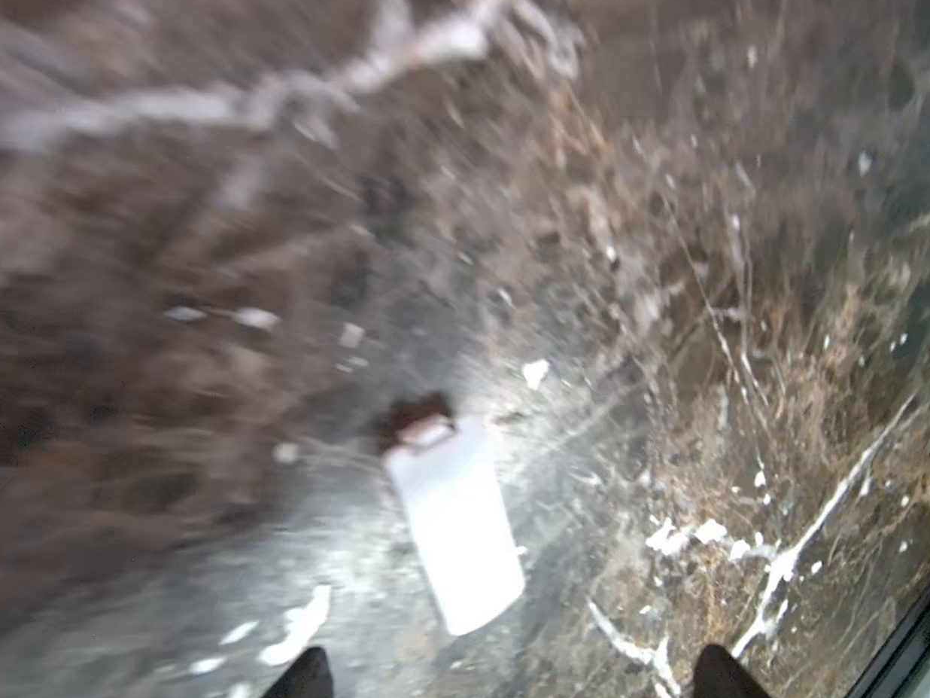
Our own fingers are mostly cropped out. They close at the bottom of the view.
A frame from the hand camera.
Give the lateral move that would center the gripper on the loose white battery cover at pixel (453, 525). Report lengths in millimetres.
Left: 13 mm.
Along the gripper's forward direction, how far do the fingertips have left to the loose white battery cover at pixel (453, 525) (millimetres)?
40 mm.
